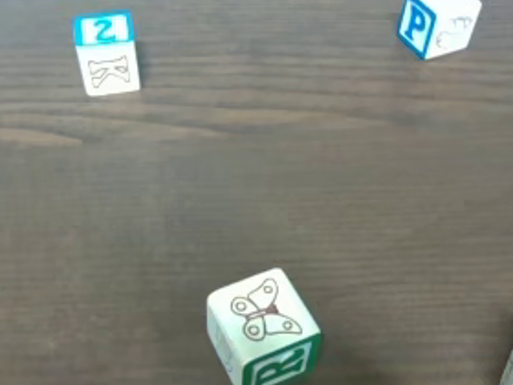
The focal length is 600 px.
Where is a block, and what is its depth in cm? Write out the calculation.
Pixel: (262, 329)
Opposite edges: (239, 283), (288, 381)
Apparent size = √((288 − 239)² + (381 − 283)²) = 110 px
Actual size ≈ 4.0 cm
Distance = focal length × actual size ÷ apparent size = 600 × 4.0 ÷ 110 = 21.8 cm
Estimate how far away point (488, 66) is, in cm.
33.8
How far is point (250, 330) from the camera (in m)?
0.199
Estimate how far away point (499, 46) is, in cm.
34.9
